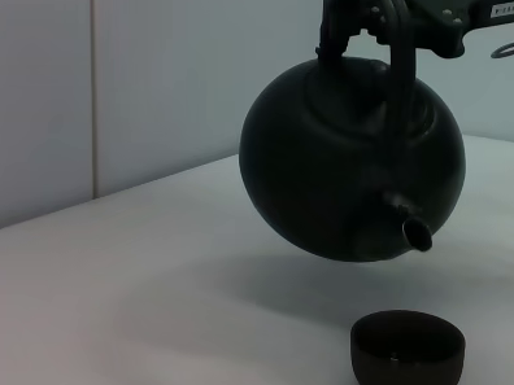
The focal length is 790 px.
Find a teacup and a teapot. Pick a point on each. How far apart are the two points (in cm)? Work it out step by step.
Teacup: at (409, 357), depth ≈ 37.2 cm
Teapot: at (352, 166), depth ≈ 38.4 cm
Offset across the image ≈ 9.2 cm
Depth offset = 38.4 − 37.2 = 1.2 cm
Distance = √(offset across the image² + depth offset²) = √(9.2² + 1.2²) = 9.3 cm
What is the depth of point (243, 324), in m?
0.426
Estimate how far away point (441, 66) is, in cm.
92.2
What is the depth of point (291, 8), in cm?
86.5
